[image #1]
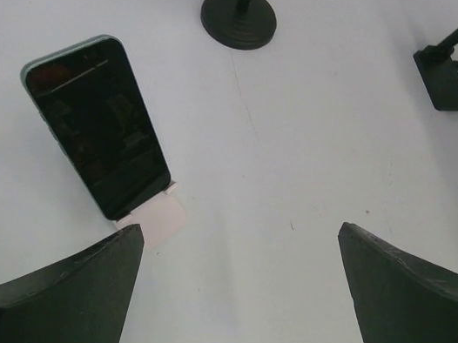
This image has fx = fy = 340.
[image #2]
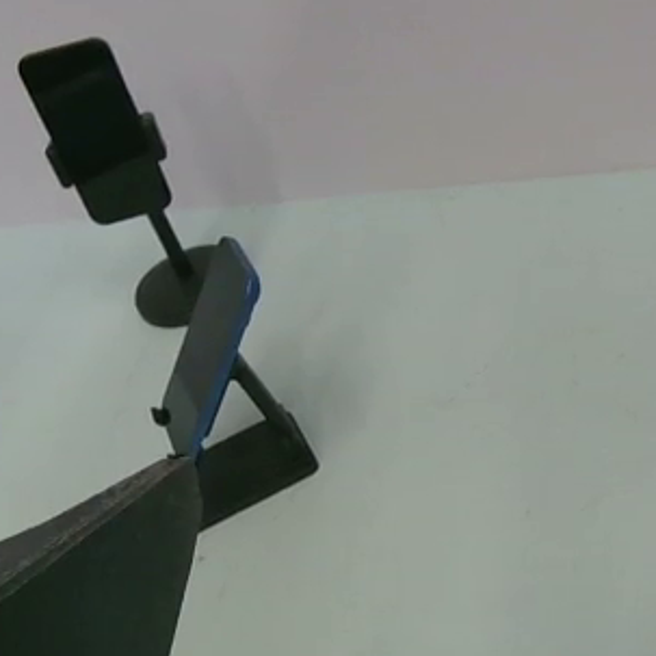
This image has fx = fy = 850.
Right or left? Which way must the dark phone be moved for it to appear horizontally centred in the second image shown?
Right.

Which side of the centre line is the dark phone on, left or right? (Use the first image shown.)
Left.

